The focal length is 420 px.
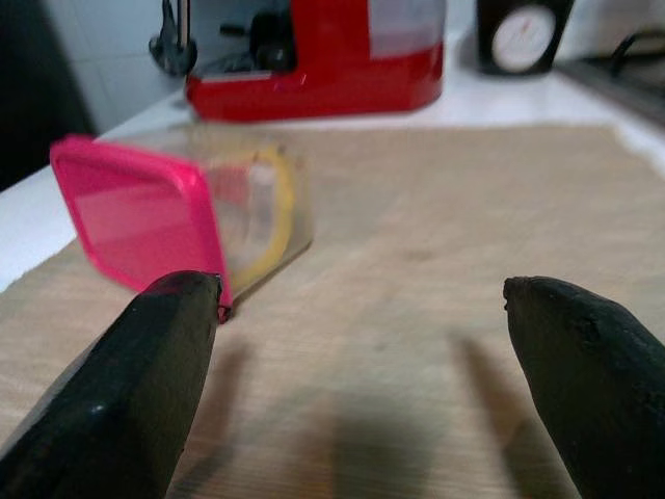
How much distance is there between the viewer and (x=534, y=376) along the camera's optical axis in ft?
0.293

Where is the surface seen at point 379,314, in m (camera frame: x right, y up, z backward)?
(0.019, -0.028, -0.167)

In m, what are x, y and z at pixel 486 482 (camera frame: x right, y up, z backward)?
(0.040, -0.062, -0.108)

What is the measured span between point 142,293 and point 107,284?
146 millimetres

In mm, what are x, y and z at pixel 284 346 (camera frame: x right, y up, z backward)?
(-18, -38, -156)

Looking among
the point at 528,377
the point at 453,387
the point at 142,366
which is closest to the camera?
the point at 142,366

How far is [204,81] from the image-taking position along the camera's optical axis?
1.335ft

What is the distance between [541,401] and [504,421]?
4.1 cm

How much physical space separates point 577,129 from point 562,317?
311mm

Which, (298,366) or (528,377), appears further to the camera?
(298,366)

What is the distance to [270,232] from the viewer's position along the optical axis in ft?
0.630

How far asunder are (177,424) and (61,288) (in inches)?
6.62

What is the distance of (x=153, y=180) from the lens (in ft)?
0.487

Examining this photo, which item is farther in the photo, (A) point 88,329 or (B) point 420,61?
(B) point 420,61

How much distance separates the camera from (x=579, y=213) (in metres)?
0.225

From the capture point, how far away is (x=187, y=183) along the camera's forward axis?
0.463 feet

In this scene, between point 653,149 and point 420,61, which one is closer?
point 653,149

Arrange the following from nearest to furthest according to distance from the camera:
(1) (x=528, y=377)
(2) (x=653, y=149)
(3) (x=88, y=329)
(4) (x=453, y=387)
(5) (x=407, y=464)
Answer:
(1) (x=528, y=377) < (5) (x=407, y=464) < (4) (x=453, y=387) < (3) (x=88, y=329) < (2) (x=653, y=149)

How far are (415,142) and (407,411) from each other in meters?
0.256

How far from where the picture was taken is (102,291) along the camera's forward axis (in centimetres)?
19.9

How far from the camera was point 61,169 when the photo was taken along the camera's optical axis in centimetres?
18.4

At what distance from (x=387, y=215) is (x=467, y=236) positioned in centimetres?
4.7

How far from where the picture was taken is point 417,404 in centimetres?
12.9
